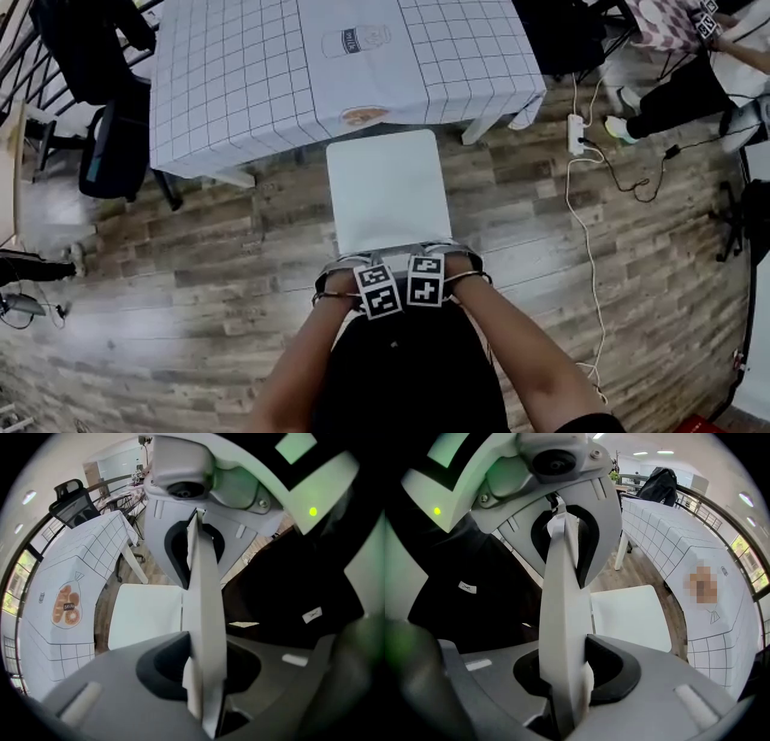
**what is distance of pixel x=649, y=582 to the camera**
Close to 0.903 m.

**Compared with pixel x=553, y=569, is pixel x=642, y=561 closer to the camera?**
no

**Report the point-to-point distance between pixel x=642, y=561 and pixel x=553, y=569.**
Estimated: 1.369 m.

